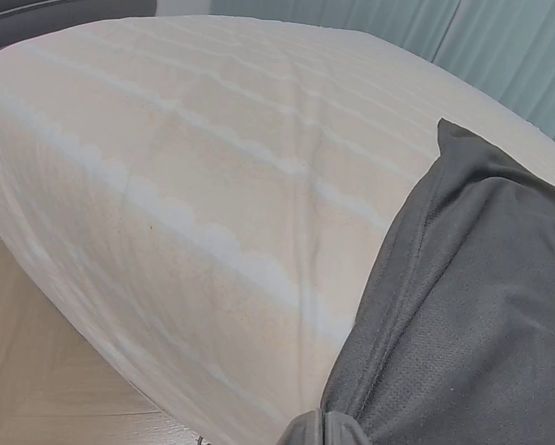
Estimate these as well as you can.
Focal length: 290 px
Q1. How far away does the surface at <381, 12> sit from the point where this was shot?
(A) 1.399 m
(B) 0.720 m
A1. (A)

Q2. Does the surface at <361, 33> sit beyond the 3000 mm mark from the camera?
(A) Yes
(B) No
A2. (B)

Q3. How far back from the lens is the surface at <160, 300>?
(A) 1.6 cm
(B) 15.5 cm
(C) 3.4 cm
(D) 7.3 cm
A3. (B)

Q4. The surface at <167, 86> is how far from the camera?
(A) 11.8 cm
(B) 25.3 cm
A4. (B)

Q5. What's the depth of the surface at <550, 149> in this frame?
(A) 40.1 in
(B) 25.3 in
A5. (B)

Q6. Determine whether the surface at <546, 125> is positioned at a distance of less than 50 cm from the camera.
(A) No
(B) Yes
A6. (A)

